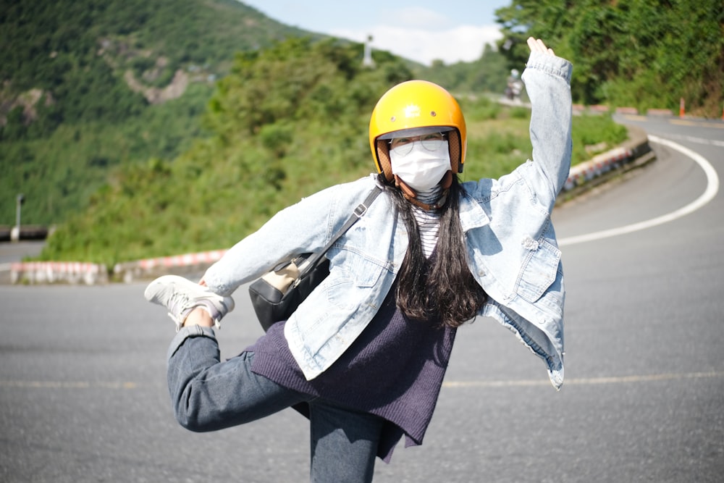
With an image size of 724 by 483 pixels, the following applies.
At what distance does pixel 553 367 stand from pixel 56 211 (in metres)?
57.2

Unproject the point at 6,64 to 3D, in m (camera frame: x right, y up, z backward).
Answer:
(-19.59, 9.75, -38.47)

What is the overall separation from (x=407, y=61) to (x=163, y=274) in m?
26.5

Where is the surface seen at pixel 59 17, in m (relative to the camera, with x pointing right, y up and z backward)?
(-20.41, 15.12, -46.97)

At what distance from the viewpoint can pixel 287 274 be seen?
90.4 inches

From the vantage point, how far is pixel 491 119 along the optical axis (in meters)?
14.6

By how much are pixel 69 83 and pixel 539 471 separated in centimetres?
5715

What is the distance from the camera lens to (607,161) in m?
11.4

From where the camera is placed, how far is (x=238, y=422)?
2.30 meters

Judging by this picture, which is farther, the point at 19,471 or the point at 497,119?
the point at 497,119

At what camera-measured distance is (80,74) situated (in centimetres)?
5606

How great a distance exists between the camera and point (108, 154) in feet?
200

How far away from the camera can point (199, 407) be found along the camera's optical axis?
2254 millimetres

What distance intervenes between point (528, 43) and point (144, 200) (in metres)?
20.7

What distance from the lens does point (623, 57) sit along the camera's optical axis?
3.43 meters

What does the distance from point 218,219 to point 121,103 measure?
171 ft

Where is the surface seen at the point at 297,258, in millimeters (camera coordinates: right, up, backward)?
(-215, -58, -2314)

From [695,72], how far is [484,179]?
1.70 metres

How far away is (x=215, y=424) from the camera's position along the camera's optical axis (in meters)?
2.29

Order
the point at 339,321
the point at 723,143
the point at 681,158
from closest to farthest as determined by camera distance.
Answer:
the point at 339,321 < the point at 723,143 < the point at 681,158

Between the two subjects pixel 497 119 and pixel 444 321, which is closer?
pixel 444 321

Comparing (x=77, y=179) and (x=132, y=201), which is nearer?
(x=132, y=201)

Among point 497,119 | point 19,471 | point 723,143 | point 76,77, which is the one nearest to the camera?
point 19,471
